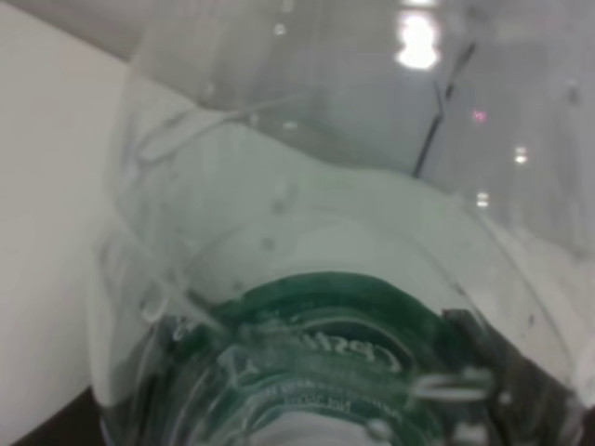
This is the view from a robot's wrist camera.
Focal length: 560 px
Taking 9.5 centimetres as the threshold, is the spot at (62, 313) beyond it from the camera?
yes
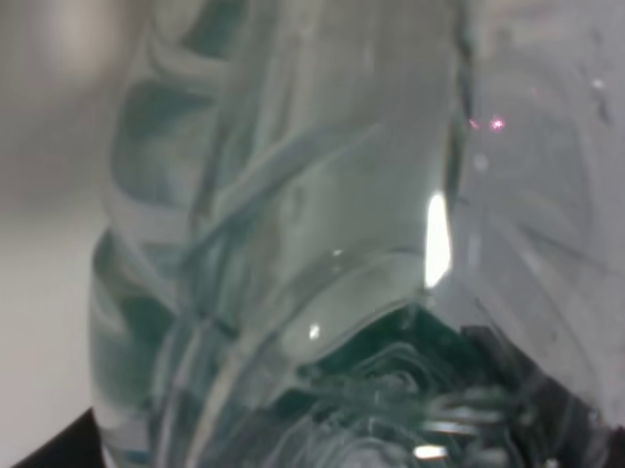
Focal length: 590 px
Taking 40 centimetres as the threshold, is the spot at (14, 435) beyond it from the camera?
no
